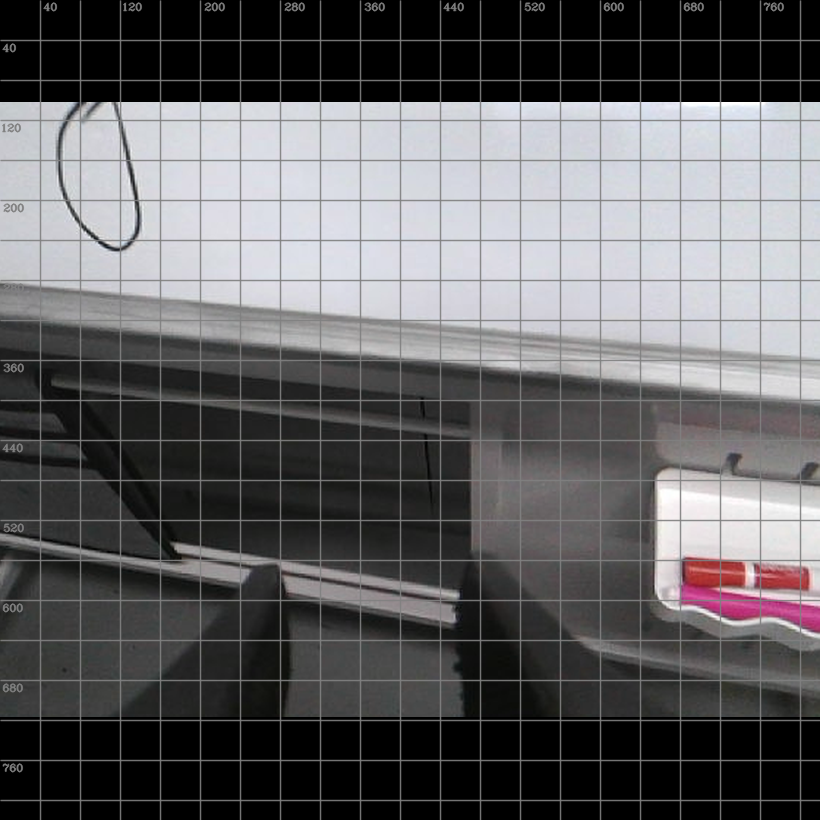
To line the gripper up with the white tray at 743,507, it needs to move 217 mm right.
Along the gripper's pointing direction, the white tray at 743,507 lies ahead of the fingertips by 273 mm.
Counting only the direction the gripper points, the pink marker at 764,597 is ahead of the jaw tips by 234 mm.
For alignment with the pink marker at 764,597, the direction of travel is right.
